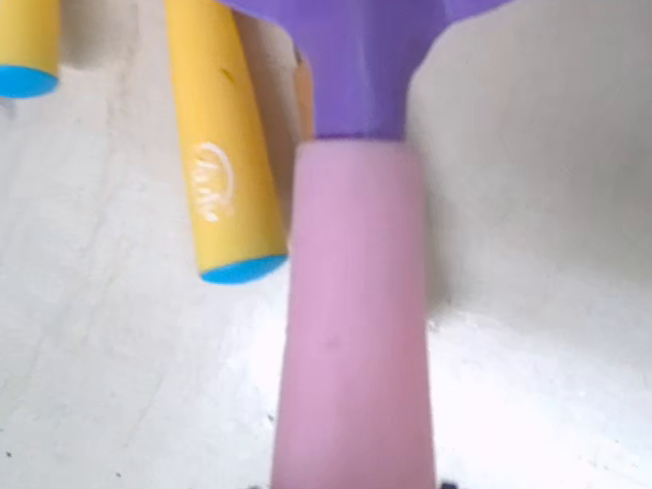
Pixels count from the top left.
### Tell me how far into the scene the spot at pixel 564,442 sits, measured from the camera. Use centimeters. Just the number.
19.4

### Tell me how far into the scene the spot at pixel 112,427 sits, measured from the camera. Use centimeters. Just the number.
25.0

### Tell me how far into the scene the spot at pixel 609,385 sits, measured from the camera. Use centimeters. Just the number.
18.8

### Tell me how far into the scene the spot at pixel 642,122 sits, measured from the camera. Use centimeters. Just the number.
17.5

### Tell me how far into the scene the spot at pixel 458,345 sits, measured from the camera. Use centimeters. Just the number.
20.1

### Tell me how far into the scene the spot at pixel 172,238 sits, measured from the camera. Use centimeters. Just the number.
23.3

